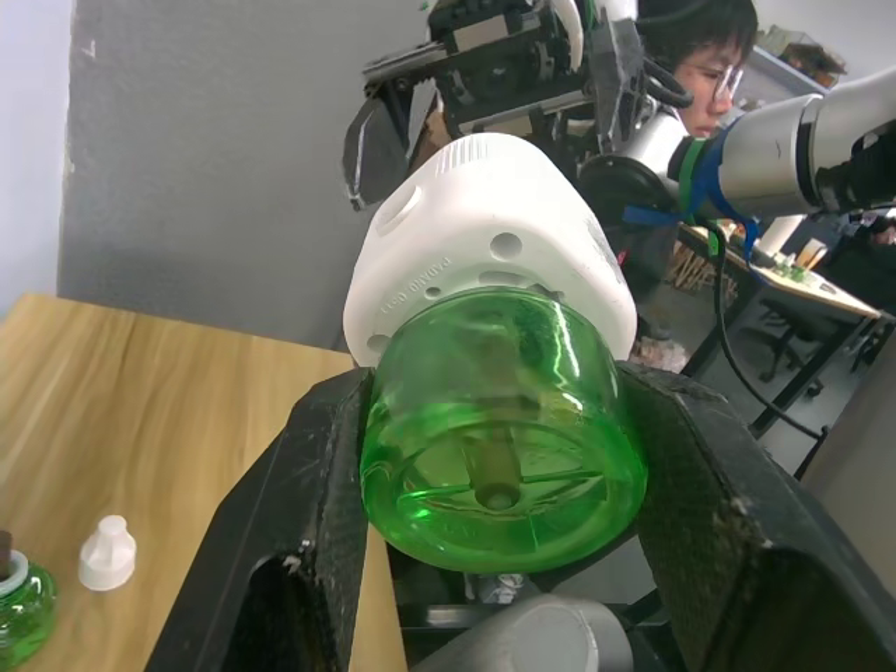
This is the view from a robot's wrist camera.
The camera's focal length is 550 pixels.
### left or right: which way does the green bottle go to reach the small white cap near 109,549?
Left

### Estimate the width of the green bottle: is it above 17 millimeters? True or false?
True

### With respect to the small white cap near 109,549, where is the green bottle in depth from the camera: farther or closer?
Closer

